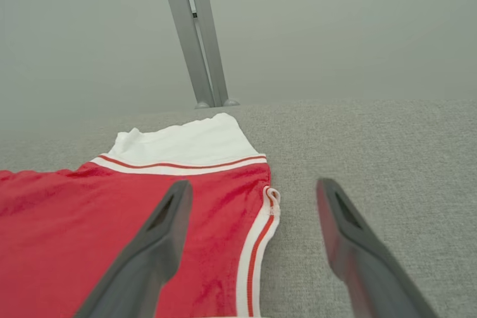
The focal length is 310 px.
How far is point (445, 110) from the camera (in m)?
0.310
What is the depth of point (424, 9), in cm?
54.7
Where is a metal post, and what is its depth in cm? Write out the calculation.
Pixel: (186, 23)
Endpoints: (174, 25), (212, 16)
Span in pixels = √((212 - 174)² + (25 - 16)²) = 39 px
Physical span ≈ 7.8 cm
Depth = focal length × physical span / span in pixels = 310 × 7.8 / 39 = 62.0 cm
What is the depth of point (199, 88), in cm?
69.9
